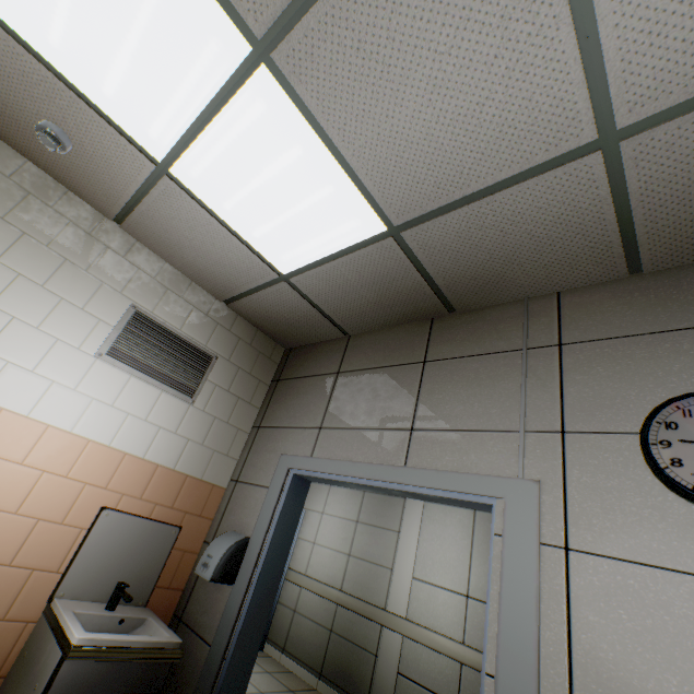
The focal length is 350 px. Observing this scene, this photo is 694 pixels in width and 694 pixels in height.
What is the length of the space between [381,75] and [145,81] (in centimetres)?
114

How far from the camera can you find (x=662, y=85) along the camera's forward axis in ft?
3.85

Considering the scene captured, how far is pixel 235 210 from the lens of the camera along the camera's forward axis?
2199mm

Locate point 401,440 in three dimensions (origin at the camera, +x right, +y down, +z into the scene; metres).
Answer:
(0.34, 0.58, 2.16)

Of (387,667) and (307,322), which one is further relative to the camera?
(387,667)

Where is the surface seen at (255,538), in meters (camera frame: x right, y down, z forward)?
(-0.65, 1.35, 2.47)

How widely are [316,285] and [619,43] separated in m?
1.94

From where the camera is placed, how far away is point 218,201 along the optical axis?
85.6 inches

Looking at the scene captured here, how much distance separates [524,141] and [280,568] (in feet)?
9.30

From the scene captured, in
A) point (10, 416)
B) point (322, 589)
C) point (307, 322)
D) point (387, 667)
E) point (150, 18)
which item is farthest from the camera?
point (322, 589)

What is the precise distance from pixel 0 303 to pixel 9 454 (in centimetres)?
91

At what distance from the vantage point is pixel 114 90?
1731 mm

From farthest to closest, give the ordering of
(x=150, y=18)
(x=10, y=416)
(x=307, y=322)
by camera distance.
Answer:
(x=307, y=322) → (x=10, y=416) → (x=150, y=18)

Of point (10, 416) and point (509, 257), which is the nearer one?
point (509, 257)

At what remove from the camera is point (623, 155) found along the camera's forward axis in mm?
1376

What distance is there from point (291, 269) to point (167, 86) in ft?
3.94

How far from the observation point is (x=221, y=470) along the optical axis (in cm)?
302

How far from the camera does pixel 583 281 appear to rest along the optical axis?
194cm

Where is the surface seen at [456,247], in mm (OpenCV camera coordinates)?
(617, -562, 1976)

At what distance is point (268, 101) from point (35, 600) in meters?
3.04

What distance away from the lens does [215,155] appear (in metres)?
1.89

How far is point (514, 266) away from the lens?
1.97 m

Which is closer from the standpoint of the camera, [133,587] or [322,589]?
[133,587]
